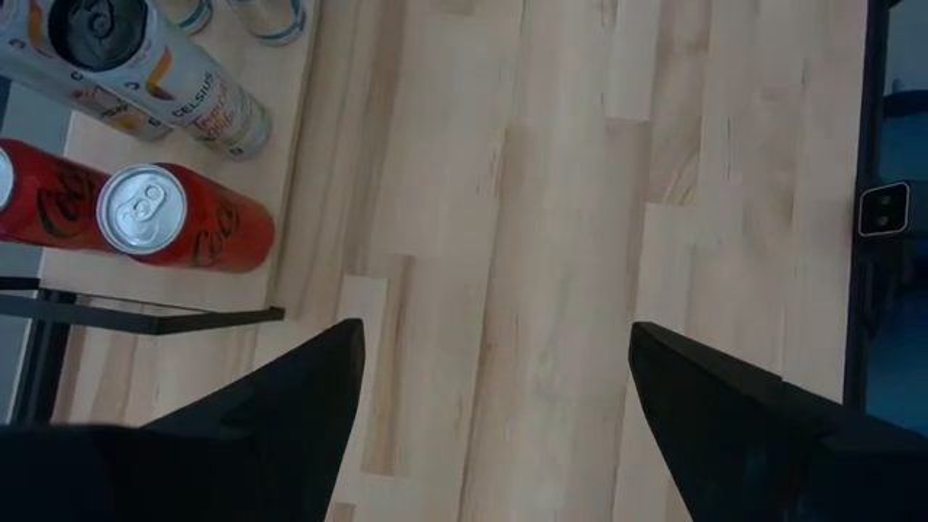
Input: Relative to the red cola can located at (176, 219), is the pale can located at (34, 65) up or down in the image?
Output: up
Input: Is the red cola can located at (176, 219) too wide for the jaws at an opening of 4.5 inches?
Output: no
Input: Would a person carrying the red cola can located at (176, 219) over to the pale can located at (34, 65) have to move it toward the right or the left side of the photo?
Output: left
